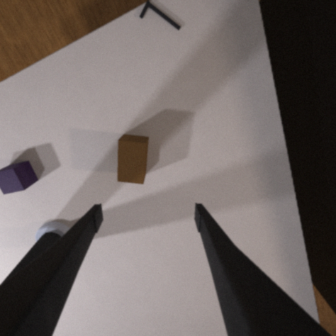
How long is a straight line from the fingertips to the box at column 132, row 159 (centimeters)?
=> 20.3 cm
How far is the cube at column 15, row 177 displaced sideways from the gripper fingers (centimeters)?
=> left: 27.2 cm
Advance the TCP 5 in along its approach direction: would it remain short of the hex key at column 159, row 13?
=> yes
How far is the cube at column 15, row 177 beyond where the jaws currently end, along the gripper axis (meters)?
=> 0.210 m
